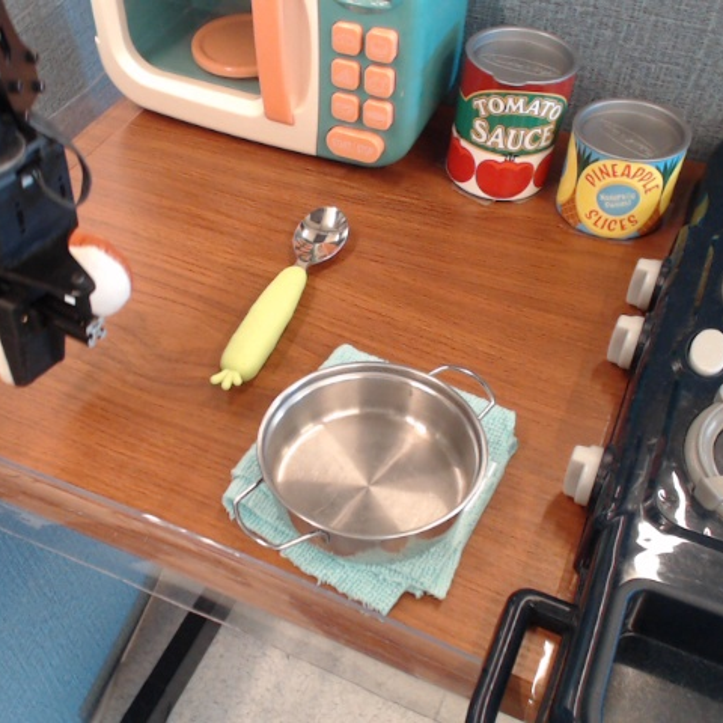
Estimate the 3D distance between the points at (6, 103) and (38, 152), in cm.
3.2
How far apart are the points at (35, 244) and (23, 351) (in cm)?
4.7
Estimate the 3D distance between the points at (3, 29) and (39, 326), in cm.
12.3
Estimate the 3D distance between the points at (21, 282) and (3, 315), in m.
0.016
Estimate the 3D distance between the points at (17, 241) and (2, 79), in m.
0.071
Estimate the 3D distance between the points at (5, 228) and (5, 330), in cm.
4.8
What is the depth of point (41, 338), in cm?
41.3
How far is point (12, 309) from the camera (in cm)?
38.2
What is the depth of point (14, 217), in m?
0.372
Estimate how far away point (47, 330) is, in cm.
41.4
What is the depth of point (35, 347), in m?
0.411
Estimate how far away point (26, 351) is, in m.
0.397
